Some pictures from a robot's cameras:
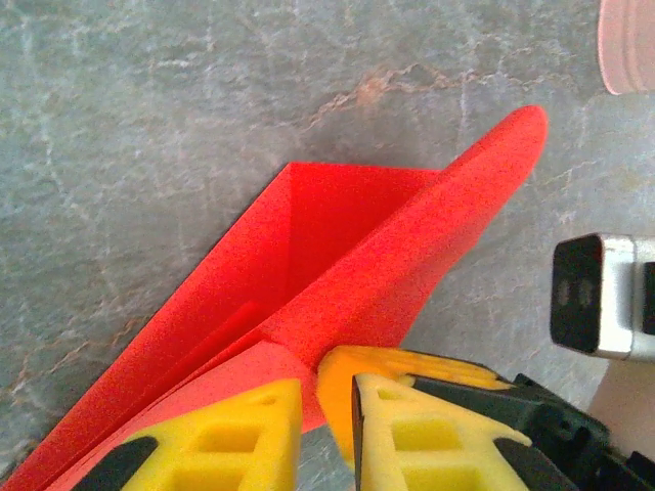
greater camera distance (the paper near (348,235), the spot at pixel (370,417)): paper near (348,235)
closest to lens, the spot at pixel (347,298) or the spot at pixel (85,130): spot at pixel (85,130)
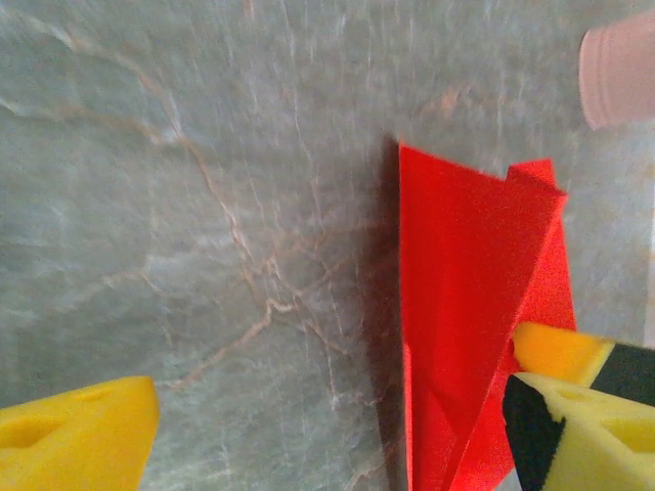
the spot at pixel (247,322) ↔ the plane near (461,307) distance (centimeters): 8.1
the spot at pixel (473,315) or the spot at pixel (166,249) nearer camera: spot at pixel (166,249)
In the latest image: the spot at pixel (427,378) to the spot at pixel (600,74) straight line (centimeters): 33.5
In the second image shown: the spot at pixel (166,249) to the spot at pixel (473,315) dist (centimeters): 11.1
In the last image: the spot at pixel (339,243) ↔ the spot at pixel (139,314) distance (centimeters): 8.2
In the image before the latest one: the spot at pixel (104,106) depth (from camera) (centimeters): 9.9
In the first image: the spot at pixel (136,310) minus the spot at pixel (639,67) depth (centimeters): -16.1
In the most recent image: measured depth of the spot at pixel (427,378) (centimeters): 17.4
